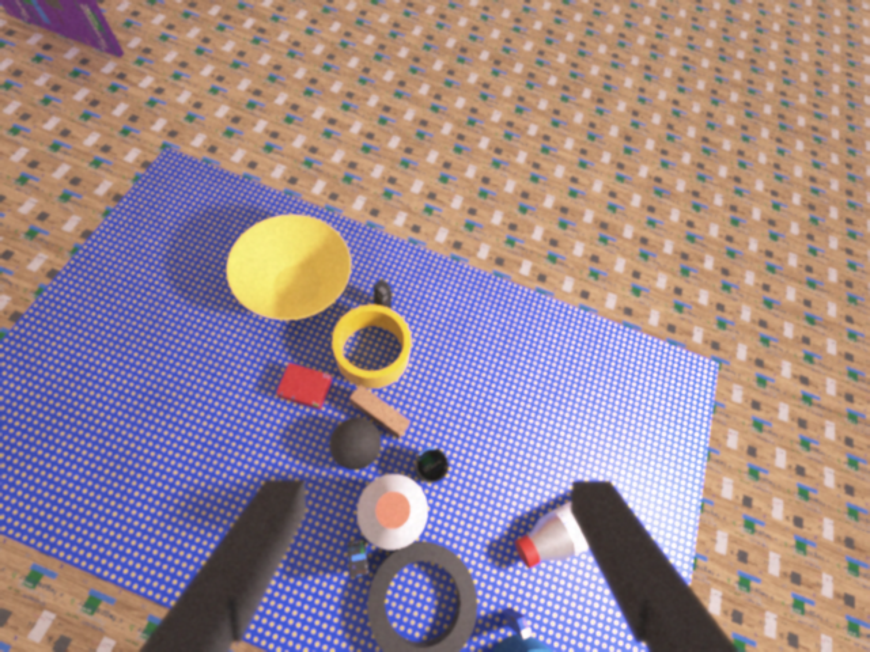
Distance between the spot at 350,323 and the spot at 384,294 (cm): 5.7
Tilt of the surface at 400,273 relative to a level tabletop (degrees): 0
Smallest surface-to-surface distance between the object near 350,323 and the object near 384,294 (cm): 0.7
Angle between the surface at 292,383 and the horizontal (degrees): 0
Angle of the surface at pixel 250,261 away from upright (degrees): 38
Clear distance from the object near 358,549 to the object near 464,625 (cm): 0.9
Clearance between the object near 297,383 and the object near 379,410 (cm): 3.2
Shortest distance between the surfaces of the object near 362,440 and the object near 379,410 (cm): 0.7
